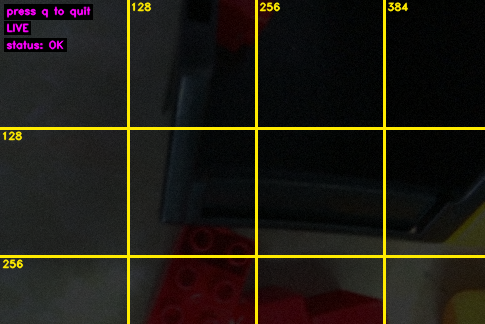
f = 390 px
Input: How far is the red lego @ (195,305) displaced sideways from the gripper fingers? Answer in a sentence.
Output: Laterally, the red lego @ (195,305) lies away from the gripper tips by 0.1 cm right.
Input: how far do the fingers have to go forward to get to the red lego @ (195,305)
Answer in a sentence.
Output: To be level with the red lego @ (195,305), the gripper must still advance 4.7 cm.
